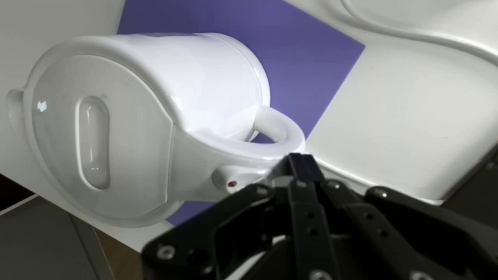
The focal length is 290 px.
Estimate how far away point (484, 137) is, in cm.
27.1
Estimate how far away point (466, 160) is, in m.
0.28
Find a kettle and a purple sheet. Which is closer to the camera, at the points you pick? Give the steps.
Kettle: at (141, 111), depth ≈ 15.6 cm
Purple sheet: at (306, 53), depth ≈ 29.2 cm
Compare the depths: 15.6 < 29.2
Answer: kettle
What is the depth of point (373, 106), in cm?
29.0
